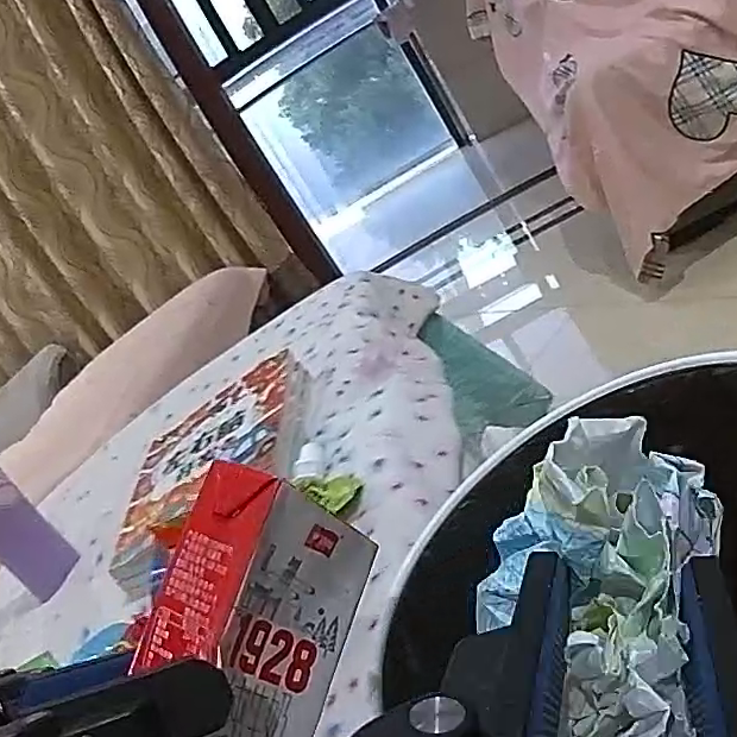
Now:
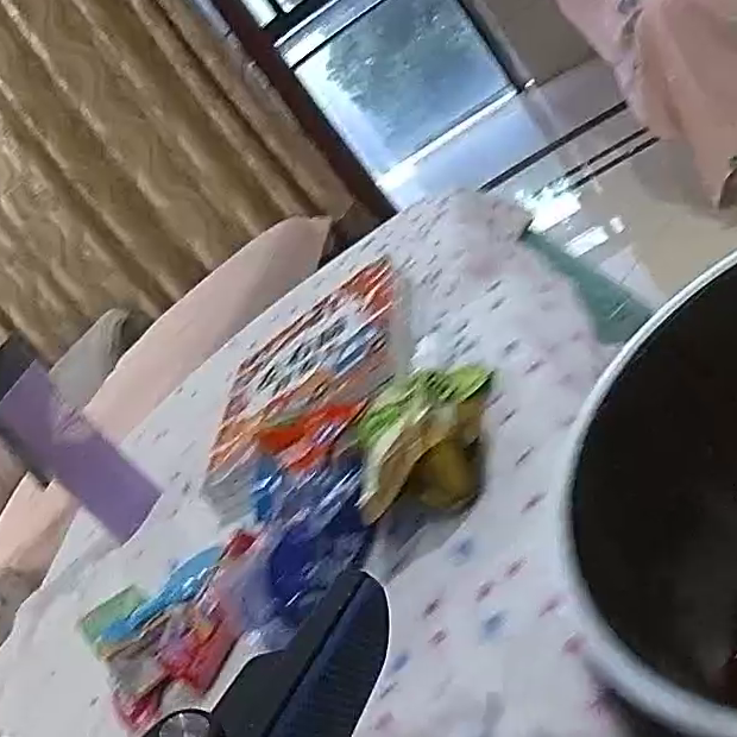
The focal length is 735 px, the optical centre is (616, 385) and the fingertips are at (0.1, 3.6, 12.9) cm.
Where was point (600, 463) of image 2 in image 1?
[426, 595]
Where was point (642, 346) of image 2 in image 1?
[472, 488]
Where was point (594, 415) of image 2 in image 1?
[422, 553]
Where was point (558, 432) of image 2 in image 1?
[401, 559]
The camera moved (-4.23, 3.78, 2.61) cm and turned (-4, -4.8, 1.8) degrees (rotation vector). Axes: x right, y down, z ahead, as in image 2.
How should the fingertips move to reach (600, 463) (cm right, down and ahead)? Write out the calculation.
Match in image 1: (426, 595)
Lens distortion: too large to triangulate
Depth ≈ 24.9 cm
Right of the camera = (x - centre x) * depth / focal length = (600 - 616) * 24.9 / 735 = -0.5 cm
Down from the camera = (y - centre y) * depth / focal length = (463 - 385) * 24.9 / 735 = 2.6 cm
From the fingertips = (right, down, depth) - fingertips = (-0.5, 2.6, 24.9) - (0.1, 3.6, 12.9) = (-0.6, -1.0, 12.0) cm
If I closed now, would that point be between the fingertips? no
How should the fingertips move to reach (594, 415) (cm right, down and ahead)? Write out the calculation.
Match in image 1: (422, 553)
Lens distortion: too large to triangulate
Depth ≈ 25.3 cm
Right of the camera = (x - centre x) * depth / focal length = (594 - 616) * 25.3 / 735 = -0.8 cm
Down from the camera = (y - centre y) * depth / focal length = (415 - 385) * 25.3 / 735 = 1.0 cm
From the fingertips = (right, down, depth) - fingertips = (-0.8, 1.0, 25.3) - (0.1, 3.6, 12.9) = (-0.9, -2.6, 12.4) cm
If I closed now, would that point be between the fingertips? no
